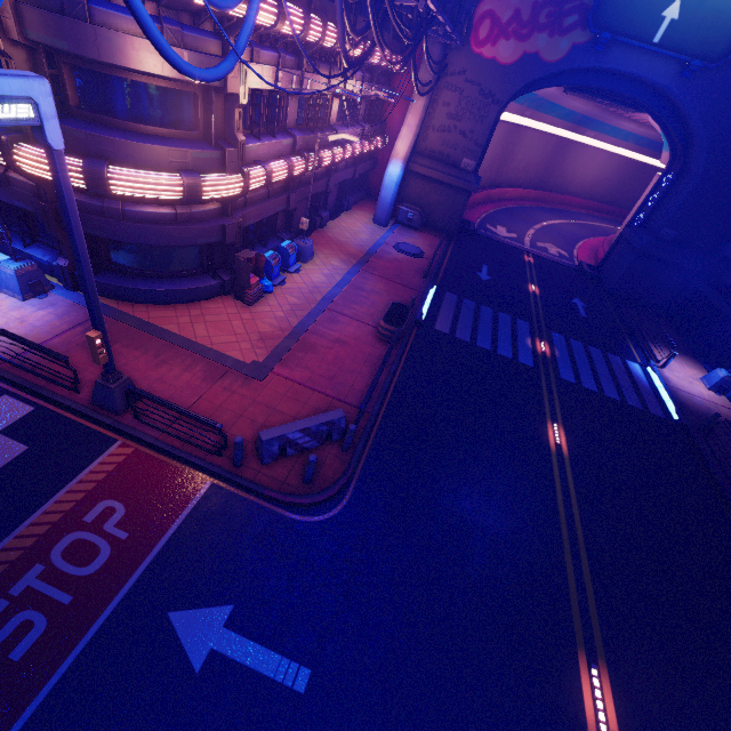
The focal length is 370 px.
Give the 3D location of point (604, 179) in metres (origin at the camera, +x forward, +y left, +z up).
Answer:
(54.03, -35.37, 27.44)

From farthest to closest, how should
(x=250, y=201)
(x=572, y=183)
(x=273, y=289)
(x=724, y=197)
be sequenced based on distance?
(x=572, y=183)
(x=724, y=197)
(x=273, y=289)
(x=250, y=201)

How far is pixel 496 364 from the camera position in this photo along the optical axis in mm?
16594

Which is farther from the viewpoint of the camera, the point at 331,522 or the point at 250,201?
the point at 250,201

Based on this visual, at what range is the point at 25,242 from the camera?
13.0m

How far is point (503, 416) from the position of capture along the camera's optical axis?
13969mm

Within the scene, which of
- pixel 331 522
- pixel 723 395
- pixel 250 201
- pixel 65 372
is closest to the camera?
pixel 331 522

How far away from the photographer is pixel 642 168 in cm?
5388

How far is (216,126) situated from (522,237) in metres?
30.8

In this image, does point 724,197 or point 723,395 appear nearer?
point 723,395

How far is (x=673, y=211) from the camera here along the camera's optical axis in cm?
2417

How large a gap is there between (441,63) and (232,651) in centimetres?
2966

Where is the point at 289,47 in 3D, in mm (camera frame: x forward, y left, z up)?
(13648, 2836, 11878)

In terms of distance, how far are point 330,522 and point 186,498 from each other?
11.5ft

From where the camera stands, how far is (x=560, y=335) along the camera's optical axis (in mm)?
20594

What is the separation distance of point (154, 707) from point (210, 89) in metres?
14.5

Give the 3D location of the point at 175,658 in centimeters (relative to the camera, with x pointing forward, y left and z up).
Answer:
(657, 342, -526)

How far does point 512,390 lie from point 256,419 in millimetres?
10514

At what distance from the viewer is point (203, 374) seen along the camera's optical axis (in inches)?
456

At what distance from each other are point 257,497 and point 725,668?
12.1 m

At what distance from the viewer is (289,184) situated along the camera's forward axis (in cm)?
1734

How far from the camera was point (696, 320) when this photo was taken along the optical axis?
24.7m

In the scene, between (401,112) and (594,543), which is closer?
(594,543)
